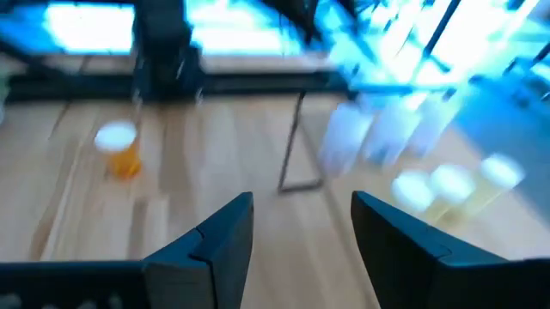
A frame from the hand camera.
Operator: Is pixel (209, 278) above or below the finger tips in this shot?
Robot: Below
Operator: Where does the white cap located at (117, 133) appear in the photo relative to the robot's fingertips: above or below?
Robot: Above
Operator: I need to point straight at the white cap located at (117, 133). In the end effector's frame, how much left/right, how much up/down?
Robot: 22.6 cm left; 4.4 cm down
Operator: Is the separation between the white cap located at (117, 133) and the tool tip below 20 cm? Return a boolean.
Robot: False
